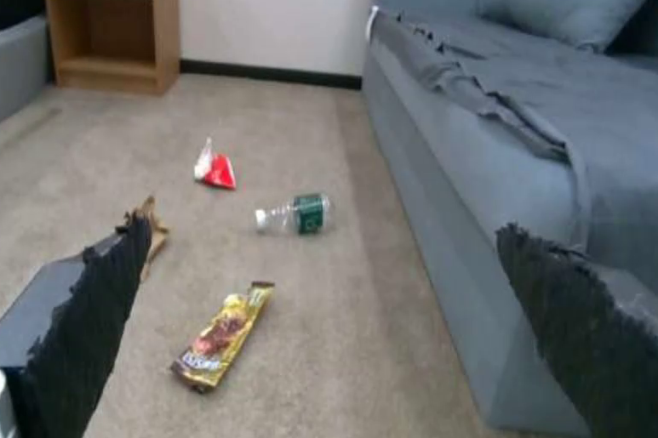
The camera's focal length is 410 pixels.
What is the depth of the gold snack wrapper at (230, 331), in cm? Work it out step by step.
Physical size ≈ 20.4 cm
Endpoints: (188, 383), (270, 282)
Size in the image = √((270 - 188)² + (383 - 282)²) = 130 px
Depth = focal length · physical size / size in the image = 410 · 20.4 / 130 = 64.3 cm
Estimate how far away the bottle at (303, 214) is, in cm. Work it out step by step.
Physical size ≈ 16.7 cm
Endpoints: (256, 220), (331, 211)
Size in the image = √((331 - 256)² + (220 - 211)²) = 76 px
Depth = focal length · physical size / size in the image = 410 · 16.7 / 76 = 90.1 cm
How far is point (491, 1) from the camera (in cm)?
143.9
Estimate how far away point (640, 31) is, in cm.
111.6
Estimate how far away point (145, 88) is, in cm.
157.4
